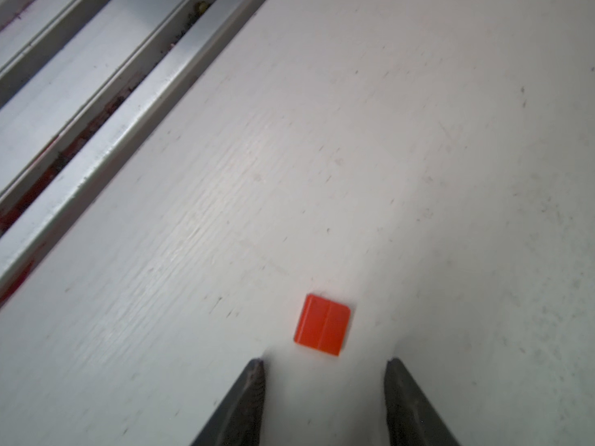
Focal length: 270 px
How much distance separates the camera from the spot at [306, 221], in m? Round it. Estimated at 0.11 metres.
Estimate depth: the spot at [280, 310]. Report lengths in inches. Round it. Around 4 inches.
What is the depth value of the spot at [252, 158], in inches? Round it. Approximately 4 inches.
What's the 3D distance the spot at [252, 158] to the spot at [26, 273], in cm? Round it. Roughly 9 centimetres in a straight line.
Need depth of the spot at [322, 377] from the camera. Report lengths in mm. Around 102 millimetres.
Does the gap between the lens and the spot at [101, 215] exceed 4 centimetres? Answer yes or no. yes
